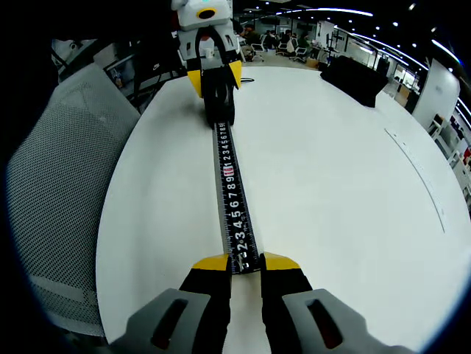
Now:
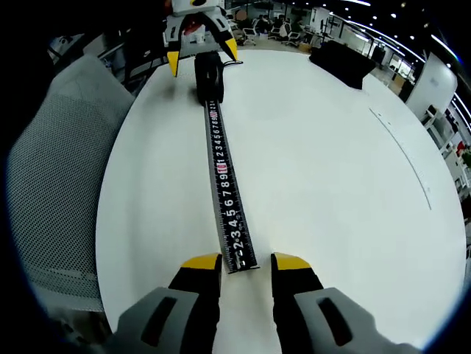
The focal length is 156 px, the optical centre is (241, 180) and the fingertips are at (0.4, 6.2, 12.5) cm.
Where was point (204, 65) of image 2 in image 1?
[213, 82]
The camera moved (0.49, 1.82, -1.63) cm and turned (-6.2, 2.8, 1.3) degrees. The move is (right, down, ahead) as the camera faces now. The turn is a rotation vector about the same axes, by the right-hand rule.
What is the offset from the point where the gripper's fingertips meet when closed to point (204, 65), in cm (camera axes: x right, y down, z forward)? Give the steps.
Same point in image 1: (213, 82)
Lens distortion: too large to triangulate
Depth ≈ 19.2 cm
Right of the camera ≈ -5.7 cm
Down from the camera ≈ -18.2 cm
Offset = (right, down, depth) − fingertips = (-5.7, -18.2, 19.2) − (0.4, 6.2, 12.5) = (-6.1, -24.4, 6.7) cm
If I closed now, would that point be between the fingertips? no
